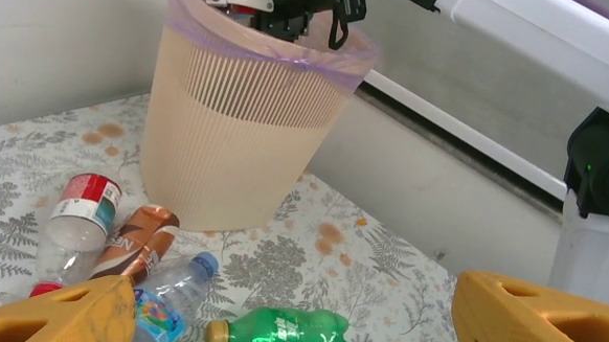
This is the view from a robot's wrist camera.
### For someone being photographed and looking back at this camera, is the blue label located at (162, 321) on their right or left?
Right

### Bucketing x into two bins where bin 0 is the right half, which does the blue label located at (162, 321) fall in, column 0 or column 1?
Column 1

